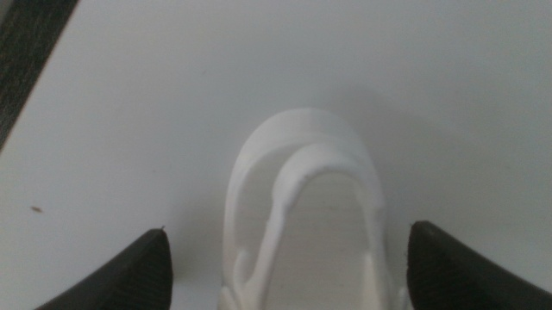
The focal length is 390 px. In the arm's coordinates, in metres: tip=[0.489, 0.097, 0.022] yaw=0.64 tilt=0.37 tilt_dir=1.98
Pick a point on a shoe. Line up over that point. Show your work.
Shoe: at (302, 216)
Where the gripper would land: (286, 238)
Error right in the image ≈ 0.006 m
Error up in the image ≈ 0.008 m
Image right, in the arm's axes = (cos(yaw), sin(yaw)) = (cos(0.64), sin(0.64)) = (0.802, 0.597)
Image up, in the arm's axes = (-sin(yaw), cos(yaw)) = (-0.597, 0.802)
Move = error right × image right + error up × image up = 0.006 × (0.802, 0.597) + 0.008 × (-0.597, 0.802) = (0.000, 0.010) m
New position = tip + move = (0.489, 0.097) + (0.000, 0.010) = (0.489, 0.107) m
Distance to move = √(0.000² + 0.010²) = 0.010 m
Lined up before the move (within 0.02 m)? 0.010 < 0.02, so yes
